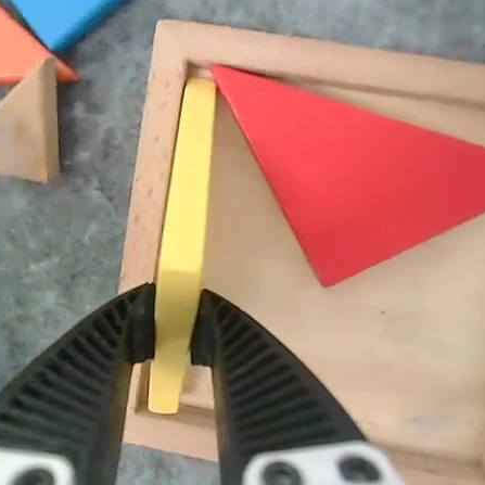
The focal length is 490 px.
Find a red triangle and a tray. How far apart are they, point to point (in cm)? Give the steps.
Red triangle: at (358, 181), depth ≈ 13.2 cm
Tray: at (337, 55), depth ≈ 13.1 cm
Offset across the image ≈ 3.4 cm
Depth offset = 13.2 - 13.1 = 0.1 cm
Distance = √(offset across the image² + depth offset²) = √(3.4² + 0.1²) = 3.4 cm
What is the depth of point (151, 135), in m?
0.139
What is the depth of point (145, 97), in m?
0.139
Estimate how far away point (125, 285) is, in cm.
14.5
